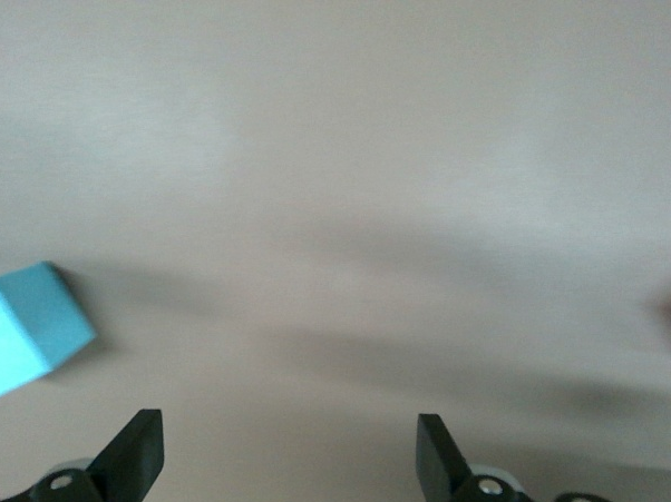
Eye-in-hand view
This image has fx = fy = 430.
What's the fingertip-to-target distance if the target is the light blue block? 0.184 meters
